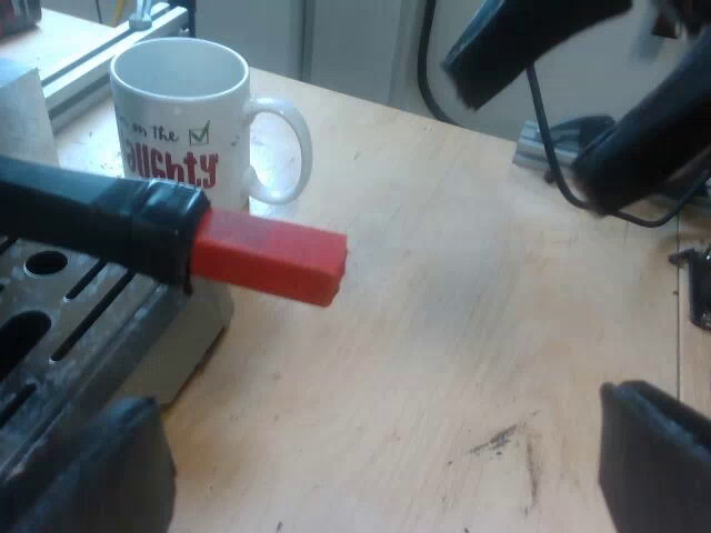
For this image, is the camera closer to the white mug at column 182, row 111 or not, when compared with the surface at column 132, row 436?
no
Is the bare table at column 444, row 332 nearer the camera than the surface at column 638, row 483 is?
no
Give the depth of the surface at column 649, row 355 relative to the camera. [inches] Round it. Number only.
16
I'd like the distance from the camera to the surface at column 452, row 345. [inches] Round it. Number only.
15
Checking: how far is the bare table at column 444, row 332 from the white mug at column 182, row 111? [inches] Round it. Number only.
8
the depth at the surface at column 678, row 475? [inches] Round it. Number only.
4
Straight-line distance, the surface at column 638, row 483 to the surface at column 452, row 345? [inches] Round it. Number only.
11
